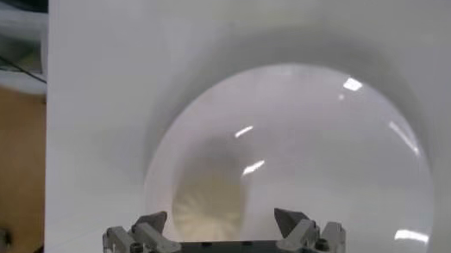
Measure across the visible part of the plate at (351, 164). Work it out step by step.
Physical span ≈ 31.1 cm
Edge pixels: (173, 122), (431, 225)
Span in the image = √((431 − 173)² + (225 − 122)²) = 278 px
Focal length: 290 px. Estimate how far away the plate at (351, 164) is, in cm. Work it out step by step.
Depth = focal length × physical span / span in the image = 290 × 31.1 / 278 = 32.4 cm
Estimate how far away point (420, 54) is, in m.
0.318
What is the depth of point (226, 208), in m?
0.324
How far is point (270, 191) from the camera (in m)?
0.328
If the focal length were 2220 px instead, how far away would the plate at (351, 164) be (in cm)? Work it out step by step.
Depth = focal length × physical span / span in the image = 2220 × 31.1 / 278 = 248.4 cm
